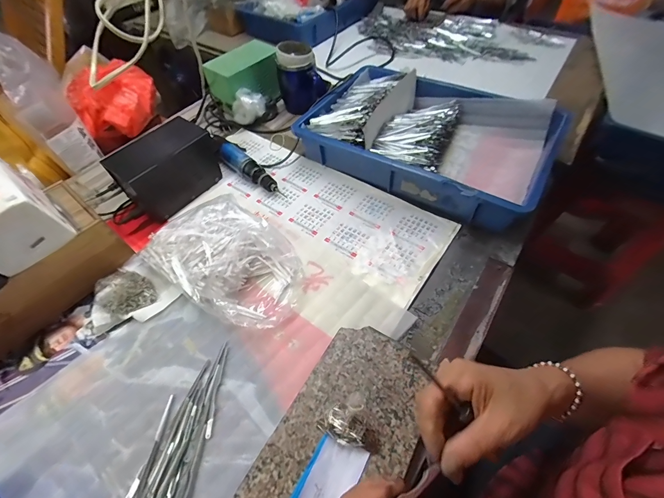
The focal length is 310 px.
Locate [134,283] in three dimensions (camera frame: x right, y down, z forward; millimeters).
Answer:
(-300, 53, 466)

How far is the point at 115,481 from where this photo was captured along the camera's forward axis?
0.338m

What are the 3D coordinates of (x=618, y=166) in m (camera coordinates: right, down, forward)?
(0.637, -0.183, 0.681)

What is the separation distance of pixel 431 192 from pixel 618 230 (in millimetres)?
1156

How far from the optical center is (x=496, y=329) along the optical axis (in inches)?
47.60

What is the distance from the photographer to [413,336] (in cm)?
40.7

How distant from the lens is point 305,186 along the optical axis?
596mm

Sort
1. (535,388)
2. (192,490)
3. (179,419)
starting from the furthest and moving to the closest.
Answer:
(179,419)
(192,490)
(535,388)

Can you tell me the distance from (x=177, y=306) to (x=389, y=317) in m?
0.312

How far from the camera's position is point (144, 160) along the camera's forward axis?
1.998ft

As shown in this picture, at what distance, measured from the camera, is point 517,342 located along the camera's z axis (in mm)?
1184

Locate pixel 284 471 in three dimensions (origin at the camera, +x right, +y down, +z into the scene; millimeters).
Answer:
(-48, 223, 306)

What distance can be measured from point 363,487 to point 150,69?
5.669 feet

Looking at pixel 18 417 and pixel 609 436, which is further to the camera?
pixel 18 417

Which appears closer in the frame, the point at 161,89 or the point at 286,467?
the point at 286,467

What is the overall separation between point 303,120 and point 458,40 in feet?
2.237

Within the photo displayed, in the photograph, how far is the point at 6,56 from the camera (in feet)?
2.337

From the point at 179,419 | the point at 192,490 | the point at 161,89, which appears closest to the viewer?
the point at 192,490

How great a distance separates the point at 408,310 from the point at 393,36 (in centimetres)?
94.2

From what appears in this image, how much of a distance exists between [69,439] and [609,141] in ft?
3.434

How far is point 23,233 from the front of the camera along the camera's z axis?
363 mm

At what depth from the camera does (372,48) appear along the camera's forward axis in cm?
94.4
